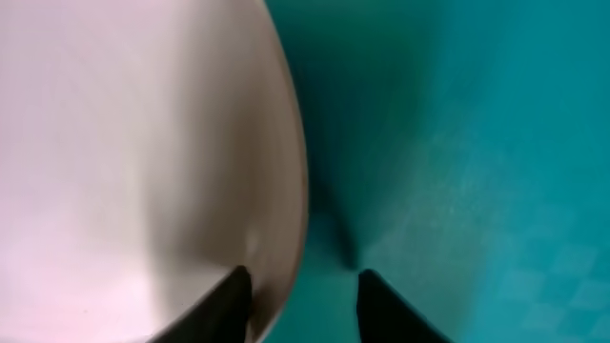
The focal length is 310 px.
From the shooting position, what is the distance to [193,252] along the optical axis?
95mm

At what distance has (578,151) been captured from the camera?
0.280ft

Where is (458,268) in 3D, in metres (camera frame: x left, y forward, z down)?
(-0.051, 0.102, 0.032)

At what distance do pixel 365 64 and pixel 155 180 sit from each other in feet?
0.22

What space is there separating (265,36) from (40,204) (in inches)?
3.28

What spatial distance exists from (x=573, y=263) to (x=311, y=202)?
0.285 feet

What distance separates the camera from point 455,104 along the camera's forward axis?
0.08 meters

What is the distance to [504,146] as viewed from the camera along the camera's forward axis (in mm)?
86

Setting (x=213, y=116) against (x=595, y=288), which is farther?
(x=595, y=288)

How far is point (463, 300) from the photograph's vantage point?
10.7 centimetres

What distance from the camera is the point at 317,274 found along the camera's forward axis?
10.6cm

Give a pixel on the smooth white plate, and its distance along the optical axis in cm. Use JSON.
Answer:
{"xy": [124, 163], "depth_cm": 8.6}

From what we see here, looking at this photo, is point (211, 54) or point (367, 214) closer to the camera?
point (211, 54)

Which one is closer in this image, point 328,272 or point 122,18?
point 122,18

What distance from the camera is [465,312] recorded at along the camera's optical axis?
0.11 metres

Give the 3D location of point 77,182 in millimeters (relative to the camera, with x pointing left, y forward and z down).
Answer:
(66, 89, 3)

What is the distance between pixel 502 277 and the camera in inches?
4.02

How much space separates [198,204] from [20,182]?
5.3 centimetres
